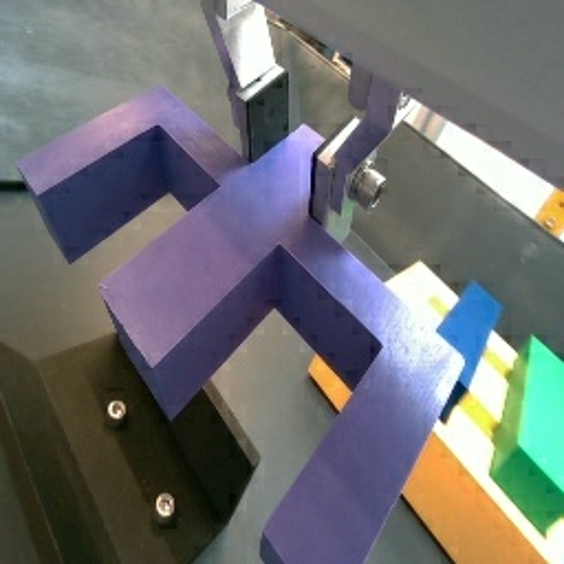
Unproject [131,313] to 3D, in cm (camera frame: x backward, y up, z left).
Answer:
(-10.1, -0.7, 4.2)

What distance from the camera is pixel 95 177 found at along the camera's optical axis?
13.8 cm

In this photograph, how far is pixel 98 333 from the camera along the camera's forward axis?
0.773ft

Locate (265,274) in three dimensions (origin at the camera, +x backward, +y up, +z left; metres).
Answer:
(-0.120, 0.002, 0.004)

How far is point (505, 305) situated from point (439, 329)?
263 mm

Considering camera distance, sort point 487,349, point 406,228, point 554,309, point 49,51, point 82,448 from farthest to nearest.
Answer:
point 406,228, point 554,309, point 487,349, point 49,51, point 82,448

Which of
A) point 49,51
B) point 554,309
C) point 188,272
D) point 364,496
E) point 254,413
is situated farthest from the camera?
point 554,309

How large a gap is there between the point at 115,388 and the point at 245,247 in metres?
0.137

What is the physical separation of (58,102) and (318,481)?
0.346 m

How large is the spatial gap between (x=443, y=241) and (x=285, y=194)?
44.6 cm

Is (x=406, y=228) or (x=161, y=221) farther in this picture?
(x=406, y=228)

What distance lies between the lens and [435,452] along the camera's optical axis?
0.240m

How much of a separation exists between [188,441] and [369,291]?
0.132 m

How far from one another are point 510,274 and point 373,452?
1.562 ft

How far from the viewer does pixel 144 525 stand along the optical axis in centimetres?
16.8

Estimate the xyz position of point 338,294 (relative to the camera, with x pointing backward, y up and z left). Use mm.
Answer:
(-111, -3, -20)

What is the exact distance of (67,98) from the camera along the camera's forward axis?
1.036ft

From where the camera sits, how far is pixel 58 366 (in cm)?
19.9

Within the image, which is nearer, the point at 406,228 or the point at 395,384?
the point at 395,384

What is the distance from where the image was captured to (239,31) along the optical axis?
0.391 ft

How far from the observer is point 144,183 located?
0.511 ft

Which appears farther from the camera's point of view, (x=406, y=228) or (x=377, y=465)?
(x=406, y=228)

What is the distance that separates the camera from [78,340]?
0.226 meters
